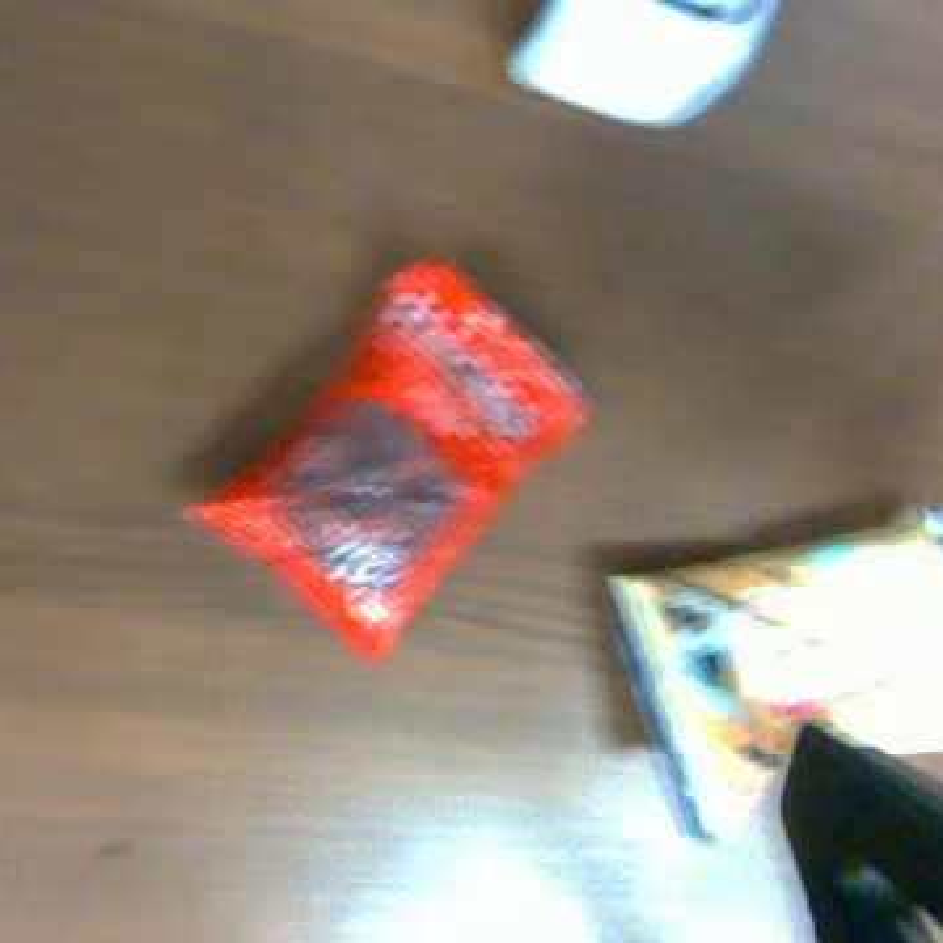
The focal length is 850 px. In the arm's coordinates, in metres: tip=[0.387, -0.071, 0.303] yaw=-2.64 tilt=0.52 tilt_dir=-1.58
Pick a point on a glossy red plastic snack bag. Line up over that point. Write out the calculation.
Glossy red plastic snack bag: pixel (451, 404)
Going straight down, the gripper lands at: (190, 538)
Error right in the picture ≈ 0.117 m
Error up in the picture ≈ 0.064 m
Picture right, in the arm's axes = (cos(yaw), sin(yaw)) = (cos(-2.64), sin(-2.64)) = (-0.877, -0.481)
Picture up, in the arm's axes = (-sin(yaw), cos(yaw)) = (0.481, -0.877)
Move = error right * picture right + error up * picture up = 0.117 * (-0.877, -0.481) + 0.064 * (0.481, -0.877) = (-0.072, -0.112) m
New position = tip + move = (0.387, -0.071) + (-0.072, -0.112) = (0.315, -0.183) m
Length of the move = sqrt((-0.072)^2 + (-0.112)^2) = 0.133 m
Already lined up (within 0.02 m)? 0.133 >= 0.02, so no
